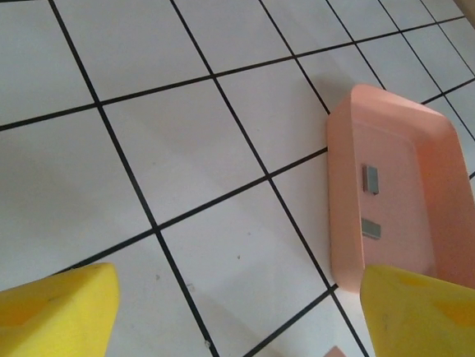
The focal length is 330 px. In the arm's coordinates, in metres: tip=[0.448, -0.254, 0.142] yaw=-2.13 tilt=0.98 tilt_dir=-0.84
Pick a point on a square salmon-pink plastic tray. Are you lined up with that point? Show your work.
Square salmon-pink plastic tray: at (421, 210)
Going straight down, the gripper lands at: (157, 301)
Offset right in the picture ≈ 0.245 m
Offset up in the picture ≈ 0.087 m
Picture right, in the arm's axes = (cos(yaw), sin(yaw)) = (cos(-2.13), sin(-2.13)) = (-0.531, -0.848)
Picture up, in the arm's axes = (-sin(yaw), cos(yaw)) = (0.848, -0.531)
Move = offset right × picture right + offset up × picture up = 0.245 × (-0.531, -0.848) + 0.087 × (0.848, -0.531) = (-0.056, -0.254) m
Target = tip + move = (0.448, -0.254) + (-0.056, -0.254) = (0.392, -0.508) m
Distance to move = √((-0.056)² + (-0.254)²) = 0.260 m
Lined up (within 0.02 m)? 0.260 ≥ 0.02, so no
